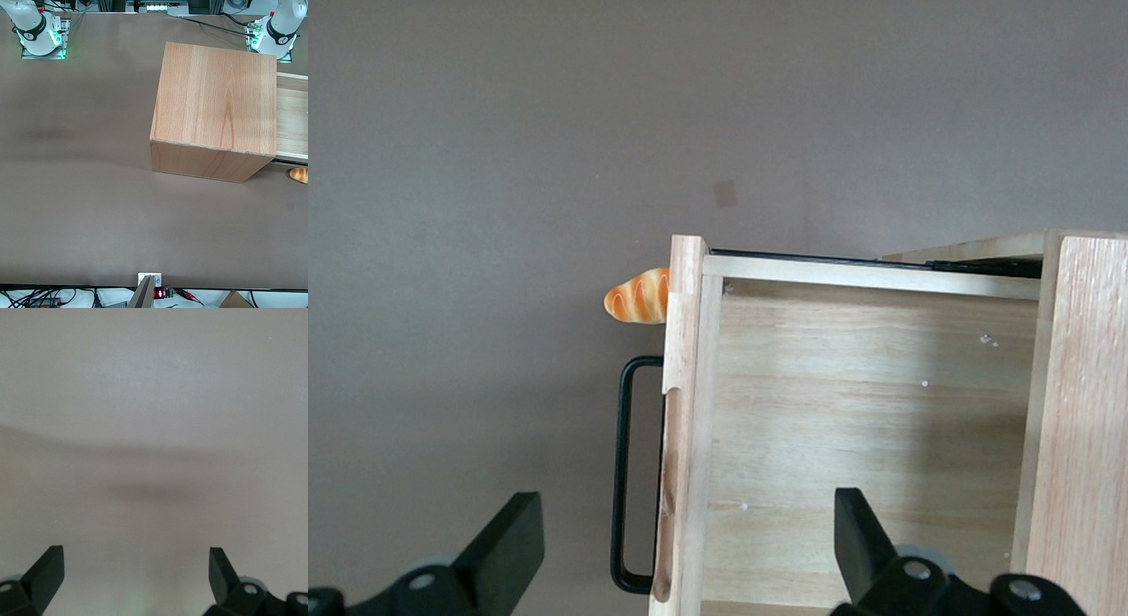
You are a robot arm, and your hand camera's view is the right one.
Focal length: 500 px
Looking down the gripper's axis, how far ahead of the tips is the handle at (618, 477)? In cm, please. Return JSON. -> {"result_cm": 17.2}
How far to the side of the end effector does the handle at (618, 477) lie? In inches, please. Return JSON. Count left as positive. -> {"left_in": 2.3}
